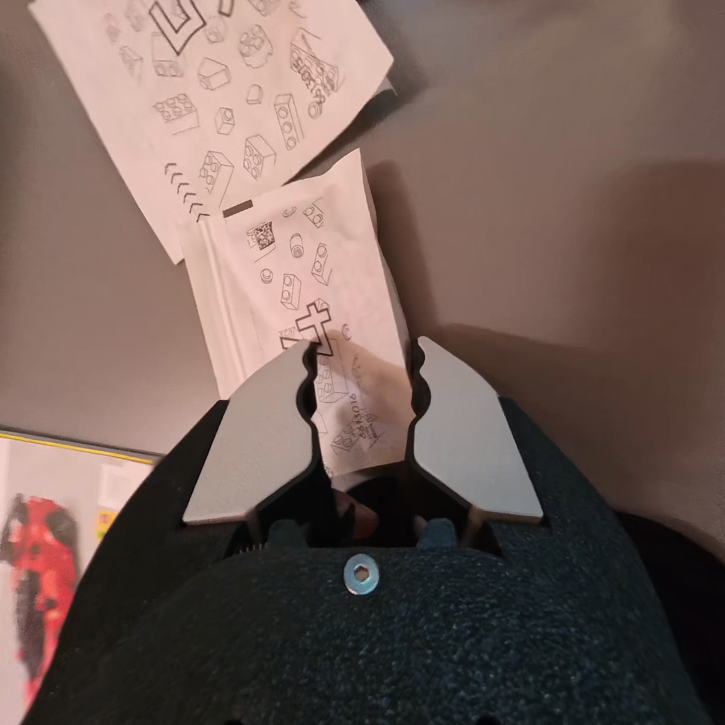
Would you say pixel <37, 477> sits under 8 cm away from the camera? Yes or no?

No

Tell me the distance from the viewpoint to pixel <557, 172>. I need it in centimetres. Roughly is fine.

About 14 cm

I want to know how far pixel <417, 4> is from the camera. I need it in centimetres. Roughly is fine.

About 14 cm

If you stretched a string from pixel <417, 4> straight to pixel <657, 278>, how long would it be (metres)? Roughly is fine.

About 0.17 m

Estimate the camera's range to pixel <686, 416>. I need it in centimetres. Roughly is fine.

About 13 cm

